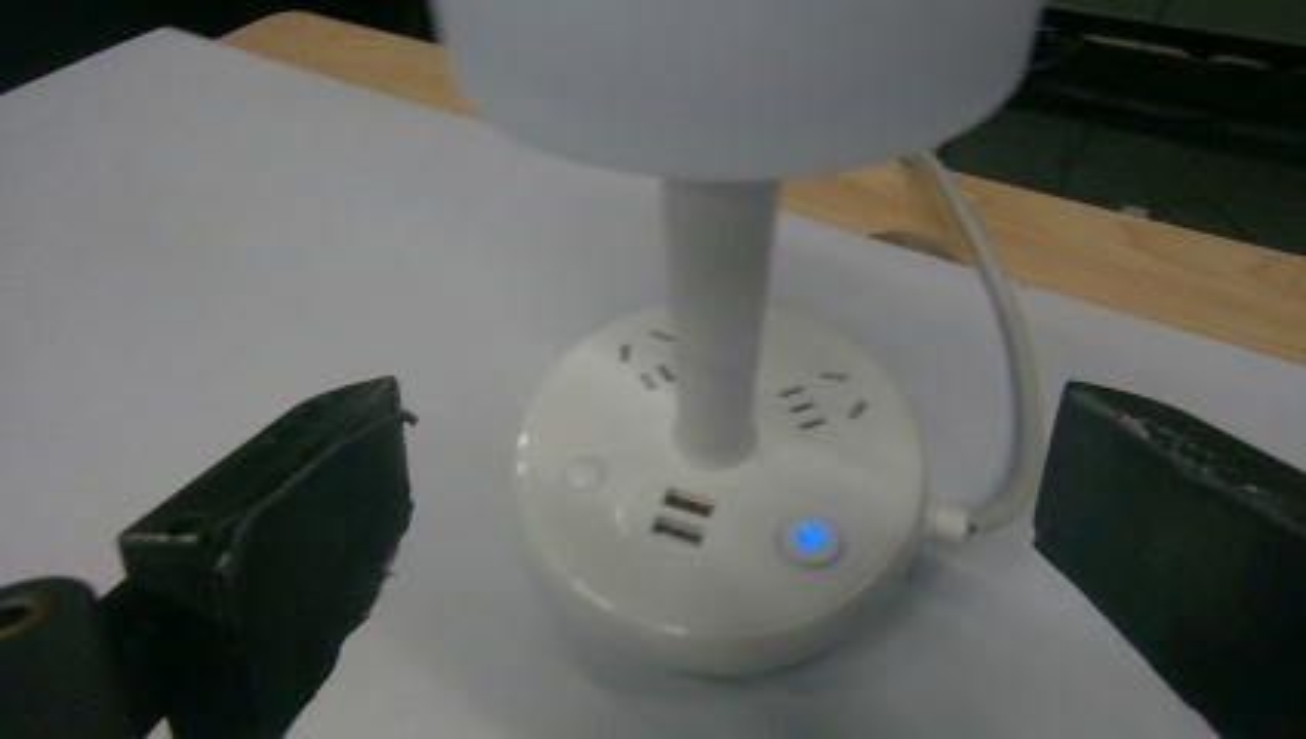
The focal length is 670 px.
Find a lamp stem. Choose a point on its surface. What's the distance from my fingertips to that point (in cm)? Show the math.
Where the fingertips would meet: pixel (704, 408), depth ≈ 11.2 cm
Lamp stem: pixel (719, 214), depth ≈ 12.5 cm
Ahead = object depth - fingertip depth = 12.5 - 11.2 = 1.3 cm
Right of the fingertips ≈ 0.4 cm
Down from the fingertips ≈ -3.5 cm
Distance = √(ahead² + right² + down²) = √(1.3² + 0.4² + (-3.5)²) = 3.8 cm
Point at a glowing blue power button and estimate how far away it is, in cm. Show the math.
Pixel: (808, 534)
Edges: (780, 540), (839, 540)
Apparent span = 839 - 780 = 59 px
True span ≈ 1.5 cm
Depth = focal length · true span / apparent span = 670 · 1.5 / 59 = 17.0 cm
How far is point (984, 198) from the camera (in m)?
0.337
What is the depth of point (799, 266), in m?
0.282
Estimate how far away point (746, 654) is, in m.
0.159
